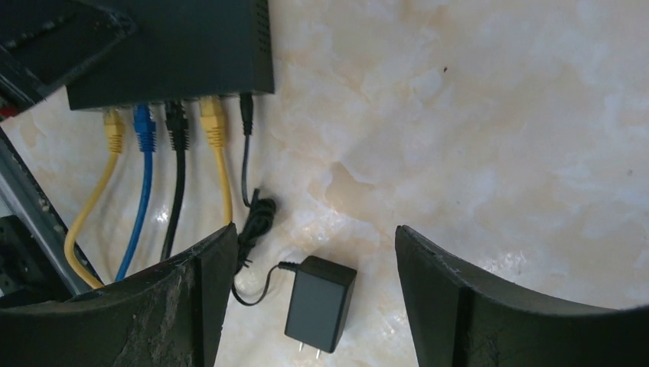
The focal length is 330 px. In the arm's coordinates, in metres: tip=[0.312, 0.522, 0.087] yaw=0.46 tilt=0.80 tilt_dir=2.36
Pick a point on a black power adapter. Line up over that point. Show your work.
Black power adapter: at (320, 303)
Spot straight below the gripper: (349, 206)
Error right in the image ≈ -0.012 m
Error up in the image ≈ -0.056 m
Image right, in the arm's axes = (cos(yaw), sin(yaw)) = (cos(0.46), sin(0.46)) = (0.896, 0.444)
Image up, in the arm's axes = (-sin(yaw), cos(yaw)) = (-0.444, 0.896)
Move = error right * image right + error up * image up = -0.012 * (0.896, 0.444) + (-0.056) * (-0.444, 0.896) = (0.014, -0.056) m
New position = tip + move = (0.312, 0.522) + (0.014, -0.056) = (0.326, 0.466) m
Distance to move = sqrt(0.014^2 + (-0.056)^2) = 0.058 m
Already lined up (within 0.02 m)? 0.058 >= 0.02, so no
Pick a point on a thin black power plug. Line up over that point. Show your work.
Thin black power plug: at (247, 109)
Spot straight below the gripper: (349, 206)
Error right in the image ≈ -0.064 m
Error up in the image ≈ 0.061 m
Image right, in the arm's axes = (cos(yaw), sin(yaw)) = (cos(0.46), sin(0.46)) = (0.896, 0.444)
Image up, in the arm's axes = (-sin(yaw), cos(yaw)) = (-0.444, 0.896)
Move = error right * image right + error up * image up = -0.064 * (0.896, 0.444) + 0.061 * (-0.444, 0.896) = (-0.084, 0.026) m
New position = tip + move = (0.312, 0.522) + (-0.084, 0.026) = (0.228, 0.548) m
Distance to move = sqrt((-0.084)^2 + 0.026^2) = 0.088 m
Already lined up (within 0.02 m)? 0.088 >= 0.02, so no
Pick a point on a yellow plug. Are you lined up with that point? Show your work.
Yellow plug: at (114, 126)
Spot straight below the gripper: (349, 206)
Error right in the image ≈ -0.177 m
Error up in the image ≈ 0.052 m
Image right, in the arm's axes = (cos(yaw), sin(yaw)) = (cos(0.46), sin(0.46)) = (0.896, 0.444)
Image up, in the arm's axes = (-sin(yaw), cos(yaw)) = (-0.444, 0.896)
Move = error right * image right + error up * image up = -0.177 * (0.896, 0.444) + 0.052 * (-0.444, 0.896) = (-0.182, -0.032) m
New position = tip + move = (0.312, 0.522) + (-0.182, -0.032) = (0.130, 0.490) m
Distance to move = sqrt((-0.182)^2 + (-0.032)^2) = 0.185 m
Lined up (within 0.02 m)? 0.185 >= 0.02, so no
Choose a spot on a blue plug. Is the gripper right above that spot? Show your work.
Blue plug: at (143, 123)
Spot straight below the gripper: (349, 206)
Error right in the image ≈ -0.147 m
Error up in the image ≈ 0.054 m
Image right, in the arm's axes = (cos(yaw), sin(yaw)) = (cos(0.46), sin(0.46)) = (0.896, 0.444)
Image up, in the arm's axes = (-sin(yaw), cos(yaw)) = (-0.444, 0.896)
Move = error right * image right + error up * image up = -0.147 * (0.896, 0.444) + 0.054 * (-0.444, 0.896) = (-0.156, -0.017) m
New position = tip + move = (0.312, 0.522) + (-0.156, -0.017) = (0.156, 0.505) m
Distance to move = sqrt((-0.156)^2 + (-0.017)^2) = 0.157 m
Lined up (within 0.02 m)? 0.157 >= 0.02, so no
